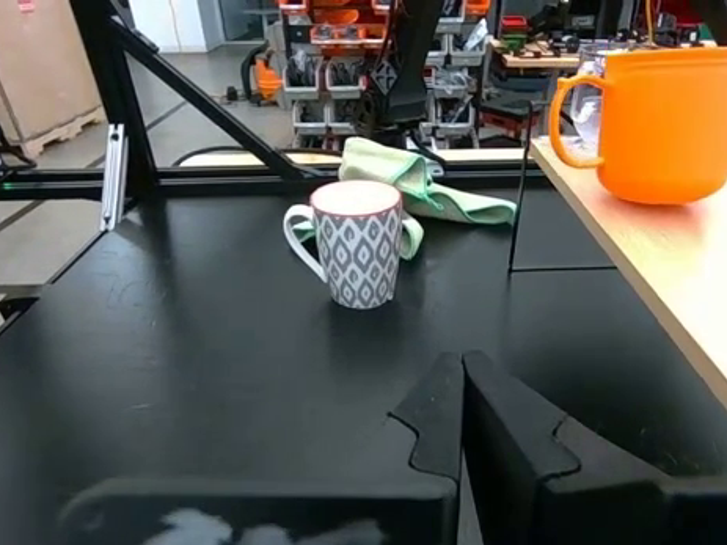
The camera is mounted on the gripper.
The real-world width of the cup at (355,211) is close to 0.111 m.
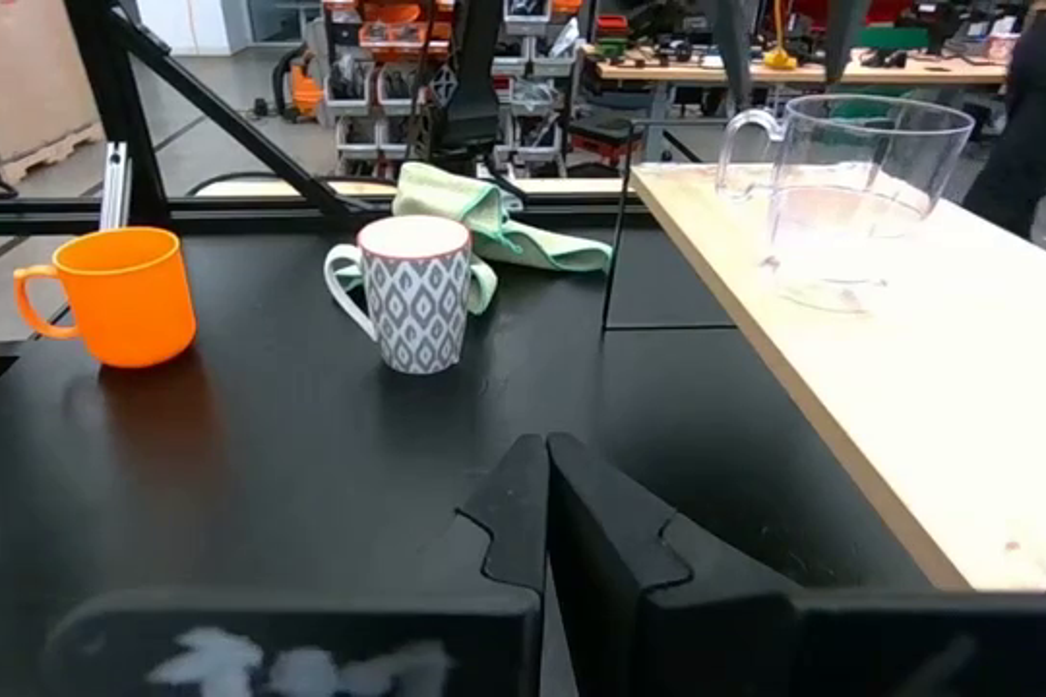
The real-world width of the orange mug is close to 0.126 m.
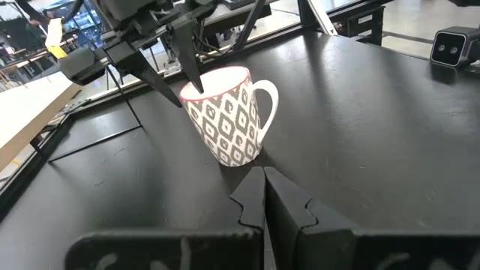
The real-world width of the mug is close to 0.098 m.
